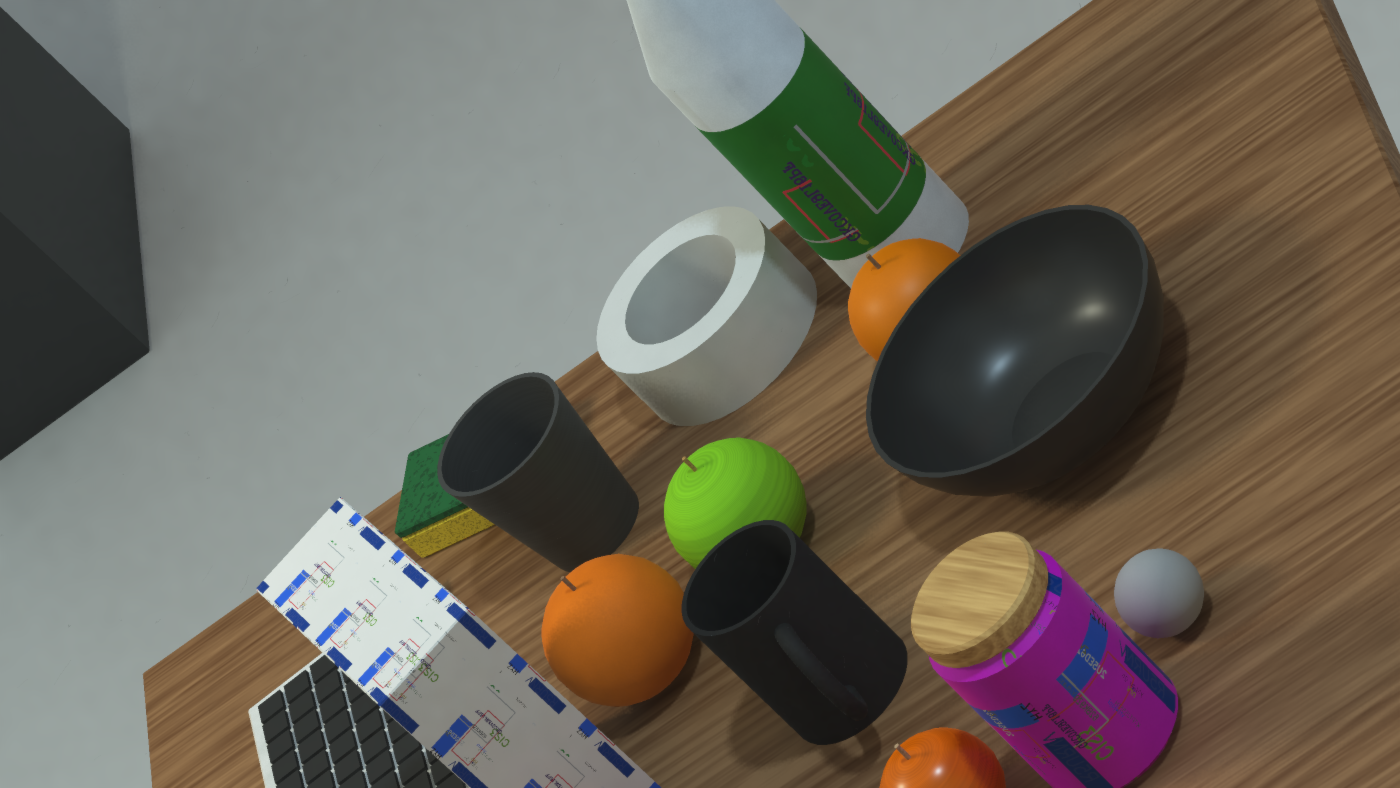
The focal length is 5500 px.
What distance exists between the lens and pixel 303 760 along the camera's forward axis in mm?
3010

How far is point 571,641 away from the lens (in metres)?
2.831

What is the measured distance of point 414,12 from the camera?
16.451 feet

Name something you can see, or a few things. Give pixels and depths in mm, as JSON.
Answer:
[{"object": "ball", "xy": [1159, 593], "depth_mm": 2605}]

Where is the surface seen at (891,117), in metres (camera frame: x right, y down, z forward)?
(0.153, -0.221, 4.402)

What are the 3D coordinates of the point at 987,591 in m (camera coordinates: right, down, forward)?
(0.133, 0.091, 2.537)

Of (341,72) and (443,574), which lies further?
(341,72)

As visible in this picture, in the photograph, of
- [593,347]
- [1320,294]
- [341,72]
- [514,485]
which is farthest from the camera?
[341,72]

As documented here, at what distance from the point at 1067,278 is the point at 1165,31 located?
0.199m

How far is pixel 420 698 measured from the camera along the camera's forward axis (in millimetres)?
2645

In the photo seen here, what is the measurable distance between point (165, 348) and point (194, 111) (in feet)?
1.106

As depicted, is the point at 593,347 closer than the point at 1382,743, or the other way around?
the point at 1382,743

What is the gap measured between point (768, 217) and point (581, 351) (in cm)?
19.2

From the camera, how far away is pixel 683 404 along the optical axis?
2.993 m

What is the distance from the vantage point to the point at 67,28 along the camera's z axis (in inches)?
214.37

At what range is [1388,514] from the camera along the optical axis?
8.500 ft

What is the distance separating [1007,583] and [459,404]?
203.9 cm

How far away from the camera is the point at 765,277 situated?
2.975 m
